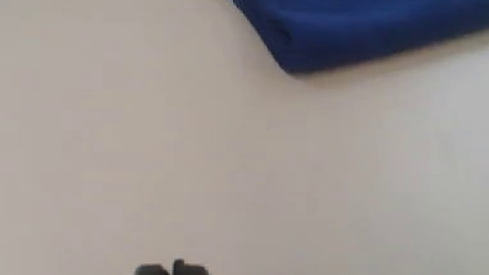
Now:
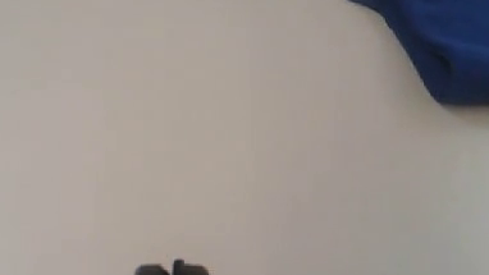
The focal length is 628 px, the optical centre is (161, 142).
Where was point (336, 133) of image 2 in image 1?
[196, 117]
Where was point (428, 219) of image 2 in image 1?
[286, 185]
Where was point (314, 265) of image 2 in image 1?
[185, 248]
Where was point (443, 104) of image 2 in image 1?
[293, 74]
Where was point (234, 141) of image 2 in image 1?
[100, 140]
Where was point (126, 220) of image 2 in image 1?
out of view
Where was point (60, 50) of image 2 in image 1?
out of view
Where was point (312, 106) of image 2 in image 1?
[173, 95]
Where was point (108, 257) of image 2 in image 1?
out of view
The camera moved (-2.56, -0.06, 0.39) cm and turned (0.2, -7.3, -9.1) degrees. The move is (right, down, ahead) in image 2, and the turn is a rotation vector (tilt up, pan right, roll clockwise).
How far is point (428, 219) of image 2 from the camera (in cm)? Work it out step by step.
Same point in image 1: (286, 185)
Lens distortion: small
Without the rotation = (286, 185) rotated by (-0.2, 7.3, 9.1) degrees = (363, 215)
Parallax in x = 363 - 428 = -65 px
Pixels from centre = 363 - 161 = 202 px
Depth = (focal length * move right - pixels from centre * move ahead) / parallax = (628 * (-2.56) - 202 * 0.39) / (-65) = (-1607.68 - 78.78) / (-65) = -1686.46 / (-65) = 25.9 cm
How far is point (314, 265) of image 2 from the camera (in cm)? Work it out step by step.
Same point in image 1: (185, 248)
Lens distortion: small
Without the rotation = (185, 248) rotated by (-0.2, 7.3, 9.1) degrees = (248, 260)
Parallax in x = 248 - 314 = -66 px
Pixels from centre = 248 - 161 = 87 px
Depth = (focal length * move right - pixels from centre * move ahead) / parallax = (628 * (-2.56) - 87 * 0.39) / (-66) = (-1607.68 - 33.93) / (-66) = -1641.61 / (-66) = 24.9 cm
